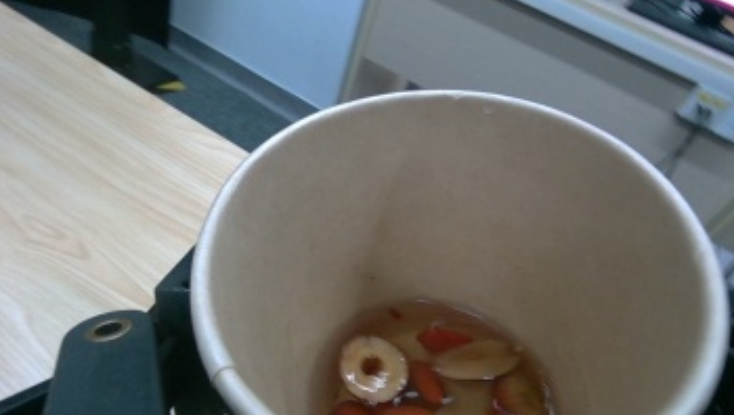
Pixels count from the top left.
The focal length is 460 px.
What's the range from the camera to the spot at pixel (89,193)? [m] Around 0.368 m.
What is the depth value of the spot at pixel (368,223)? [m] It's about 0.120 m away.
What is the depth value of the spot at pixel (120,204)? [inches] The spot at pixel (120,204) sits about 14.6 in away.
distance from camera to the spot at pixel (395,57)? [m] Its depth is about 1.453 m.
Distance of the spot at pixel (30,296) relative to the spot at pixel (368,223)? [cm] Straight line: 27.8 cm.
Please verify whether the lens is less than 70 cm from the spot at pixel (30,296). Yes.
